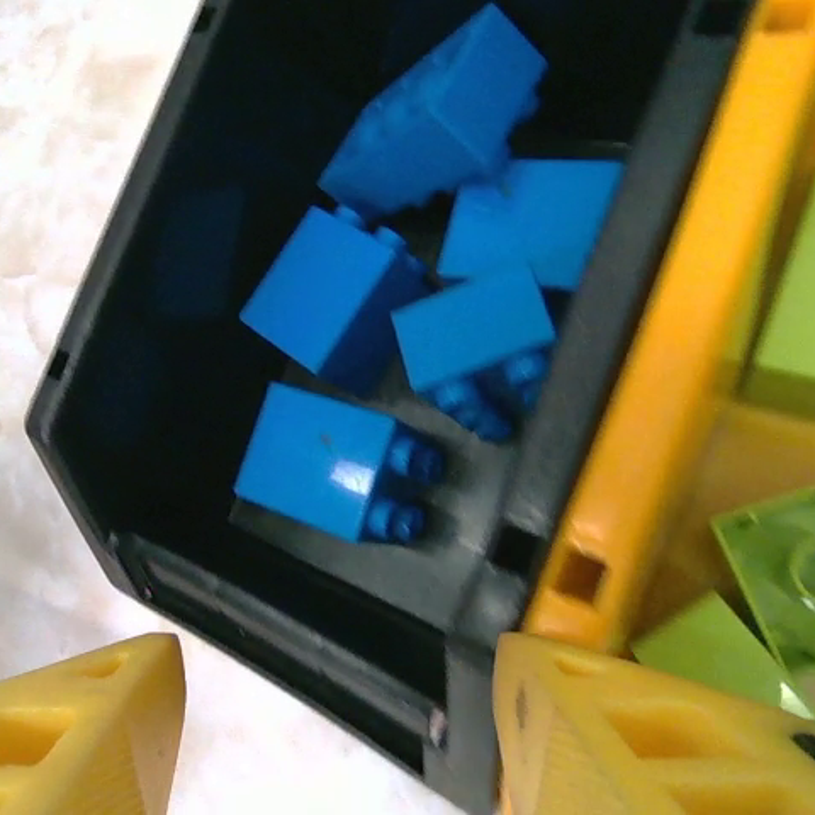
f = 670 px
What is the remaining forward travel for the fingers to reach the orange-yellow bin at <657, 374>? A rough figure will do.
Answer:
2 centimetres
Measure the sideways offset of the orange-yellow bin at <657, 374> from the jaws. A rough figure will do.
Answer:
5 centimetres to the right
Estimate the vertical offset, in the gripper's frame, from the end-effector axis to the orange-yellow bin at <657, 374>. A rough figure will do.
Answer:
4 centimetres up
